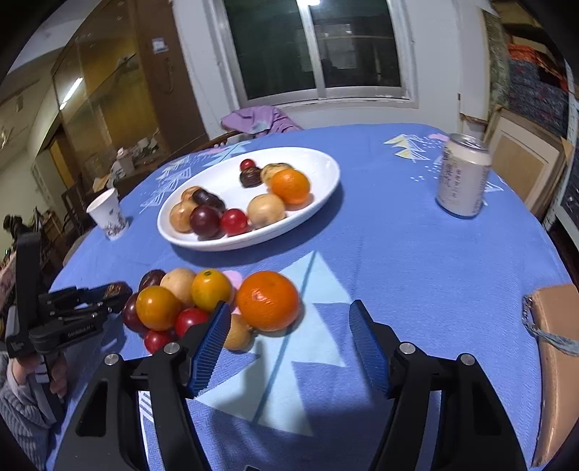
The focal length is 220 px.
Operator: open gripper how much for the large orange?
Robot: To grasp the large orange, the gripper must open about 43 millimetres.
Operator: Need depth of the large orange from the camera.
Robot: The large orange has a depth from the camera of 144 millimetres.
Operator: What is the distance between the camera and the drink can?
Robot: From the lens, the drink can is about 180 millimetres away.
